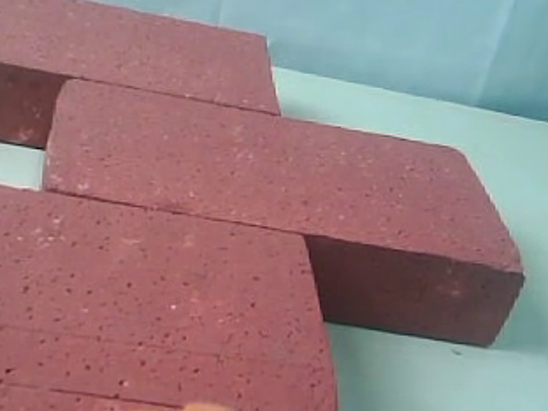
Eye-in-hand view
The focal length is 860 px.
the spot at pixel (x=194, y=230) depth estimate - 15 in
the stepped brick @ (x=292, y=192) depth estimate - 17 in
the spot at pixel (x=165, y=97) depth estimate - 19 in
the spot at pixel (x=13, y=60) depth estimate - 19 in
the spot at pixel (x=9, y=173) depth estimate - 19 in
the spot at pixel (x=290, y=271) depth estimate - 15 in
